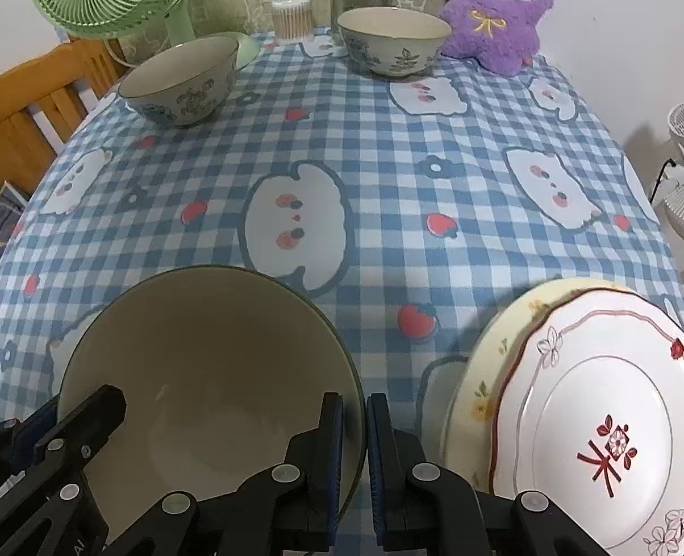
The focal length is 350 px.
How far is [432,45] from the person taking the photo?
11.24 inches

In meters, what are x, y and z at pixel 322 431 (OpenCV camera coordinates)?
(-0.006, 0.043, 0.092)

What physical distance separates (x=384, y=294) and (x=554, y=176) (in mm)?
209

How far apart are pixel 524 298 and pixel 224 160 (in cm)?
25.6

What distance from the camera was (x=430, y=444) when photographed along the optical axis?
0.168 meters

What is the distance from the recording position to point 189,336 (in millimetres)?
148

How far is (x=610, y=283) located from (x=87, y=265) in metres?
0.383

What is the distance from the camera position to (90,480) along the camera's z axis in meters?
0.097

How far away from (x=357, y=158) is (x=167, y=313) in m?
0.197

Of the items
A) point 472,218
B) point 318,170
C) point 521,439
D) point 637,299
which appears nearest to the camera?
point 521,439

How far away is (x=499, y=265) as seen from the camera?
0.726 ft

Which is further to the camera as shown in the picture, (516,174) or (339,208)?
(516,174)

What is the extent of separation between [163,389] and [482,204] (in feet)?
0.806

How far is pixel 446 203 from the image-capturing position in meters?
0.252

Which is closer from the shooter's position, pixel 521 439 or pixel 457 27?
pixel 521 439

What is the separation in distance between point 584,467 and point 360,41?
0.386m

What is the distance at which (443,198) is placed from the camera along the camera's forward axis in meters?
0.254

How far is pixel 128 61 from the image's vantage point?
0.456 metres

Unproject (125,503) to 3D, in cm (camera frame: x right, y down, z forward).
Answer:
(-9.3, 9.1, 10.2)

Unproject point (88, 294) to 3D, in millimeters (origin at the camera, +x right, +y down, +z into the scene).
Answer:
(-197, 7, 221)

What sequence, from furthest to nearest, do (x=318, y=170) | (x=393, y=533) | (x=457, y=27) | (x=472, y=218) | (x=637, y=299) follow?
1. (x=457, y=27)
2. (x=318, y=170)
3. (x=472, y=218)
4. (x=637, y=299)
5. (x=393, y=533)

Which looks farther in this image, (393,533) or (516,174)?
(516,174)

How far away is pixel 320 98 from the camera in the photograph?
0.327 meters
